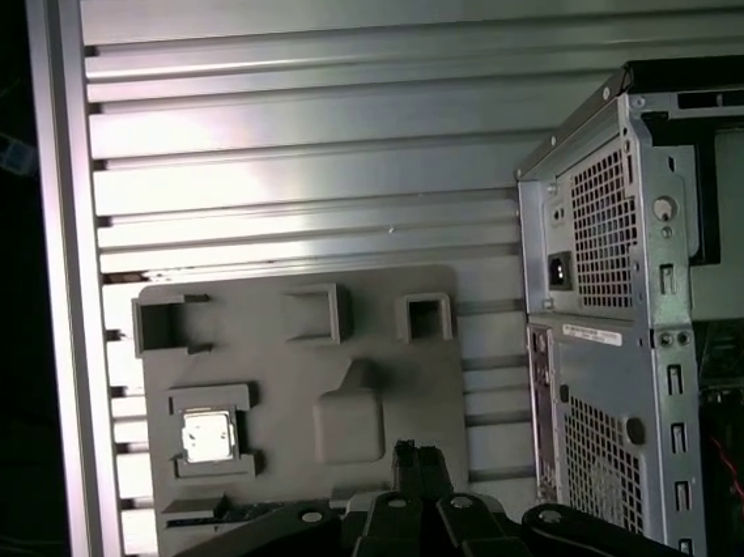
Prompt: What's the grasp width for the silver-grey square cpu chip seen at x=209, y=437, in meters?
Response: 0.035m

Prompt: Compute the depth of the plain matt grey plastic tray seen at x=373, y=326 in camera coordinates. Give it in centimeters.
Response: 35.9cm

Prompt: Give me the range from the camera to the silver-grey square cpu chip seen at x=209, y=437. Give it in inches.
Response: 13.5in

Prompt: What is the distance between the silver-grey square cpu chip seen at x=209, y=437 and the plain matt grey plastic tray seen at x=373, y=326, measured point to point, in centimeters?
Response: 13.2cm

